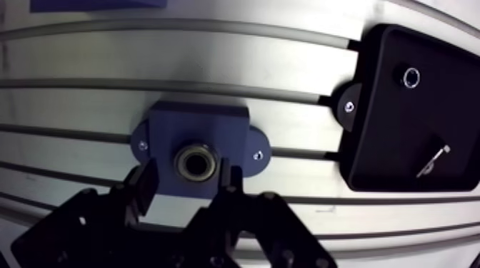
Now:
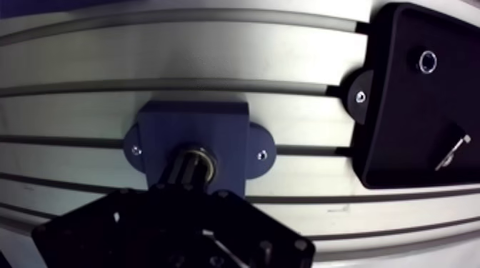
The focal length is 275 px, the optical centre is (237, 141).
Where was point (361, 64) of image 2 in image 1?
[351, 78]
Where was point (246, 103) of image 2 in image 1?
[246, 108]
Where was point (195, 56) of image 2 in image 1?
[203, 63]
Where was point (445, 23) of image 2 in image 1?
[429, 43]
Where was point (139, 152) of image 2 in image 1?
[145, 147]
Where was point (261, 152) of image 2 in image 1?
[257, 152]
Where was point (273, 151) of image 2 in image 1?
[269, 152]
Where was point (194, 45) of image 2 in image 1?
[203, 52]
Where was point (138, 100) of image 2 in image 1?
[148, 100]
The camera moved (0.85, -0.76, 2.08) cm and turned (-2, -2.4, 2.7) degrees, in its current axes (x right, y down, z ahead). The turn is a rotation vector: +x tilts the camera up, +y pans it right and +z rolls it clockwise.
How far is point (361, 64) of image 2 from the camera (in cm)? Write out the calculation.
In image 1: (351, 78)
Lens distortion: too large to triangulate
Depth by eye ~ 18.1 cm
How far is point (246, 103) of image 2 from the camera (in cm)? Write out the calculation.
In image 1: (246, 108)
Lens distortion: small
Without the rotation = (246, 108) rotated by (2, 2.4, -2.7) degrees = (256, 97)
Disparity in x = 256 - 246 = 10 px
Pixels from centre = 256 - 237 = 19 px
Depth = (focal length * move right - pixels from centre * move ahead) / disparity = (275 * 0.85 - 19 * 2.08) / 10 = (233.75 - 39.52) / 10 = 194.23 / 10 = 19.4 cm
